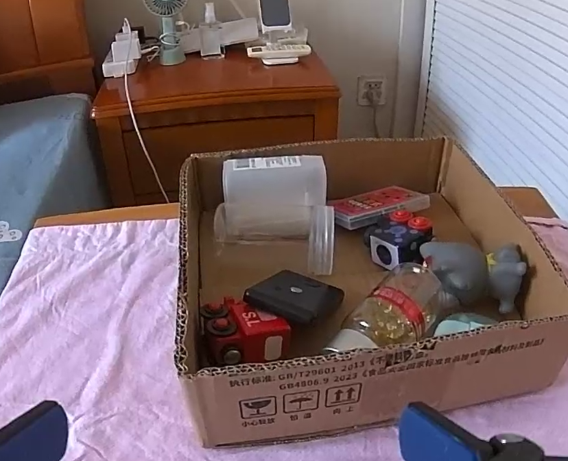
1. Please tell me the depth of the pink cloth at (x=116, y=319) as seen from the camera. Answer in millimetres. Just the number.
380
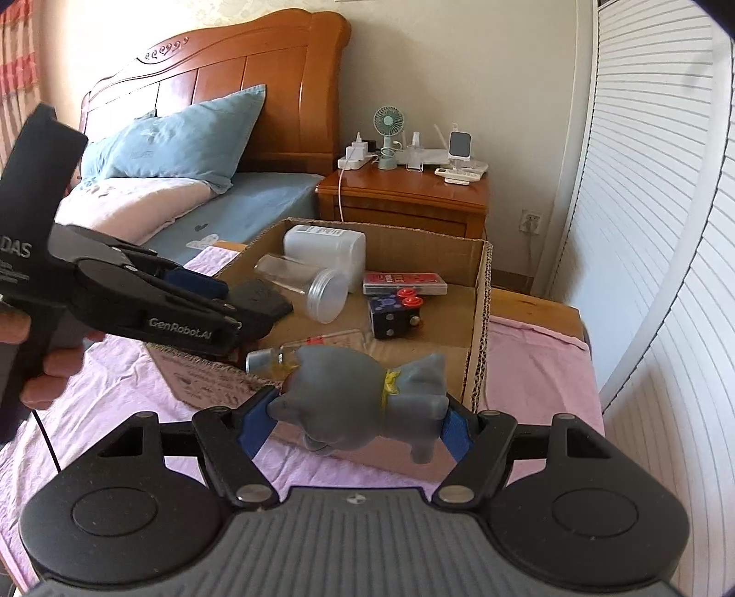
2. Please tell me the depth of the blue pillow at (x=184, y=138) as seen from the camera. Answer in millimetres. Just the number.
897
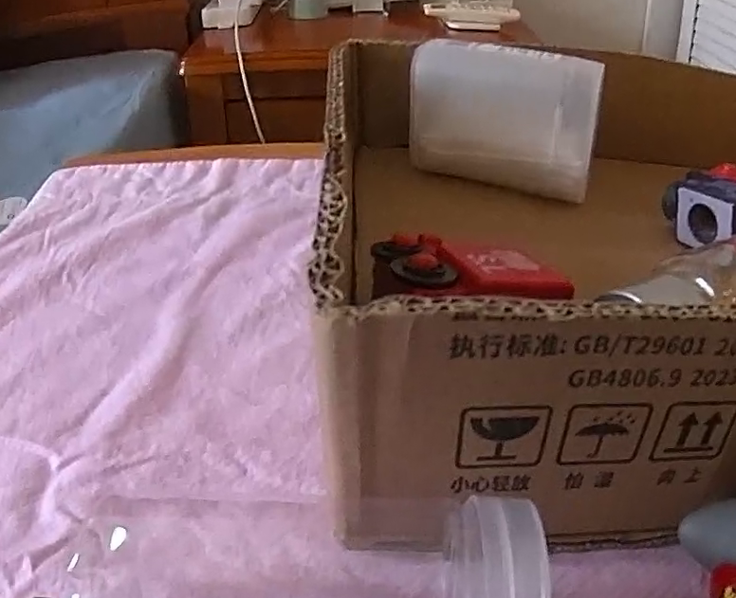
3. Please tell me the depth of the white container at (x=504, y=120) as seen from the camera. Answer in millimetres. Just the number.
302
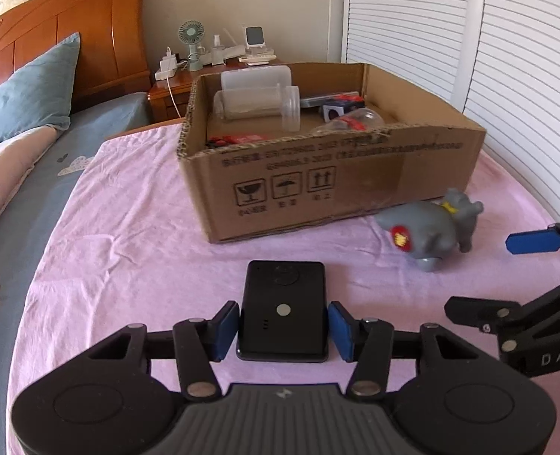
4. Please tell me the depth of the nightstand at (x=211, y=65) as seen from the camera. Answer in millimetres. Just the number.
930
